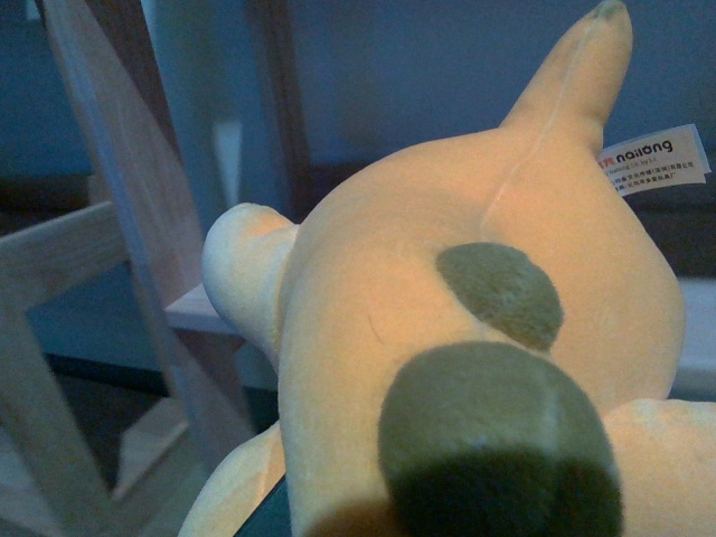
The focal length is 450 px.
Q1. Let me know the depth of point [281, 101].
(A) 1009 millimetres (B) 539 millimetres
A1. (B)

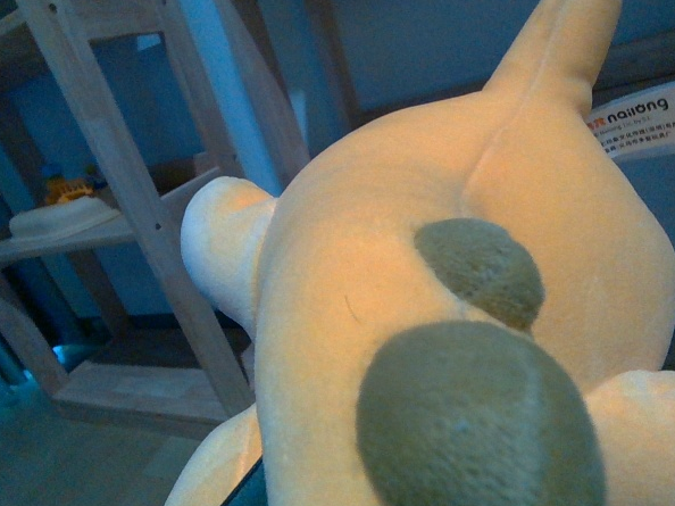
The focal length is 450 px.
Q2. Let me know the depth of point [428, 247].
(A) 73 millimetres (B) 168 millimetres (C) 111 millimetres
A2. (A)

